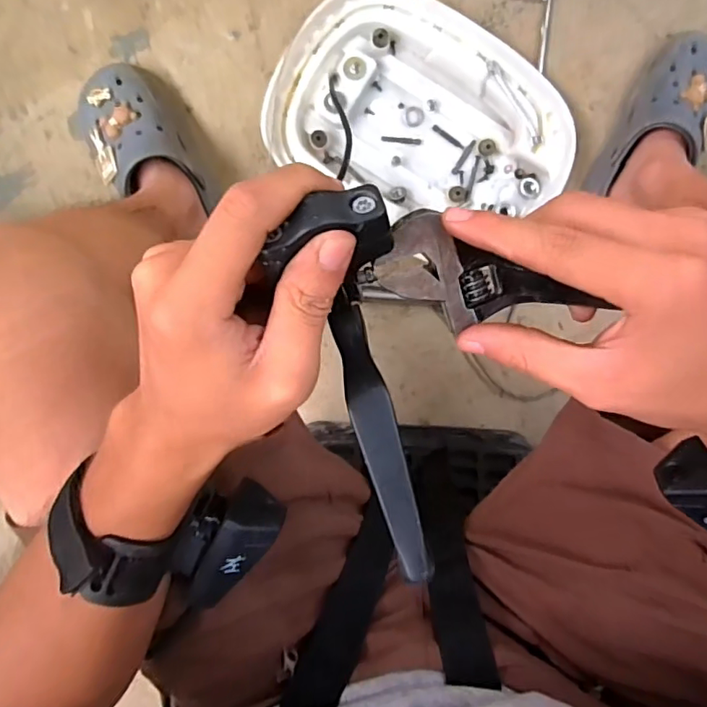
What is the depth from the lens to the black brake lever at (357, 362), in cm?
22.4
